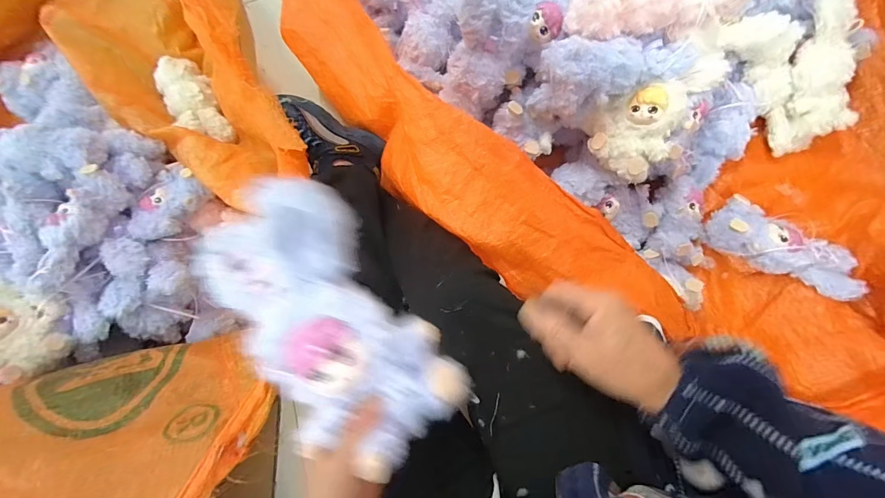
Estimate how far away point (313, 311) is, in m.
0.223
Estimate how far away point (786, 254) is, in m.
0.589
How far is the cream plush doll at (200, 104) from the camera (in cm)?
80.1
